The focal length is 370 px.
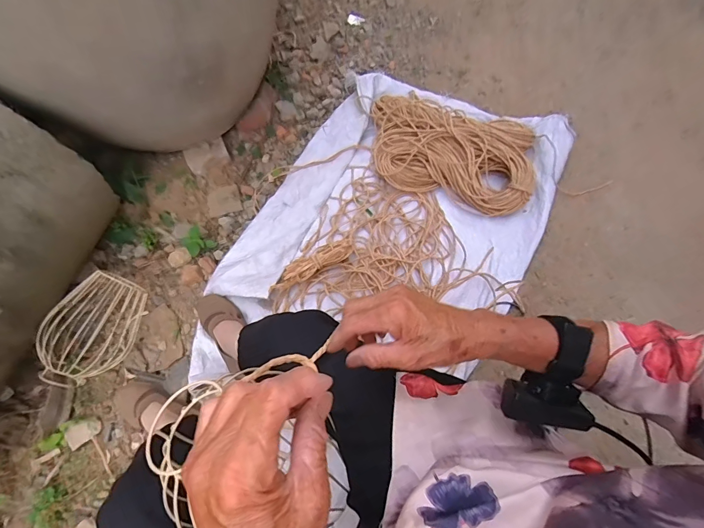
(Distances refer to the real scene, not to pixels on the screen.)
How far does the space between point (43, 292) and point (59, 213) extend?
0.575 ft

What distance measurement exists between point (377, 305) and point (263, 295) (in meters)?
0.611

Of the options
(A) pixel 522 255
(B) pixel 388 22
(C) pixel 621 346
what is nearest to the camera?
(C) pixel 621 346

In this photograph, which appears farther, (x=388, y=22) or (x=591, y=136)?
(x=388, y=22)

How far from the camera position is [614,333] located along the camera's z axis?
321mm

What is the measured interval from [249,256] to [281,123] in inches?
20.05

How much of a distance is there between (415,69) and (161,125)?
2.961 feet

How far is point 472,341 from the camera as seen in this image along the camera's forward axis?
1.038 ft

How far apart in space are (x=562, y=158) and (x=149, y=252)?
3.995 ft

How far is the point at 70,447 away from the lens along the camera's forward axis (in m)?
0.826

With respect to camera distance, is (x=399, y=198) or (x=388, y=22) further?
(x=388, y=22)

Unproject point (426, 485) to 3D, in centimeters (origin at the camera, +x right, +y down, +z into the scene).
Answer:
(6.1, 18.3, 30.6)

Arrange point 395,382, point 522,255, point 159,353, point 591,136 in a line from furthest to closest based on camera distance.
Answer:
point 591,136 → point 522,255 → point 159,353 → point 395,382

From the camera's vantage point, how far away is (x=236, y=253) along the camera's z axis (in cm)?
97.7

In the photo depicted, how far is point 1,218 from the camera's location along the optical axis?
2.260 ft

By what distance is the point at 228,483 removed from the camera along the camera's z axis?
0.560 ft

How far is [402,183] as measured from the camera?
3.434 feet

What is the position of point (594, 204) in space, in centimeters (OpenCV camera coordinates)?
(68.8, -16.8, 105.1)

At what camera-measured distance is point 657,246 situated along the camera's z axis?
2.983 ft

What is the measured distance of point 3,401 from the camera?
853 mm

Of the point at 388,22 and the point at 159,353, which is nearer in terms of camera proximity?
the point at 159,353

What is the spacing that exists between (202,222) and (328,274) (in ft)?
1.324

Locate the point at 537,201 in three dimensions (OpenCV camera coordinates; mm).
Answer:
(522, -176, 1040)
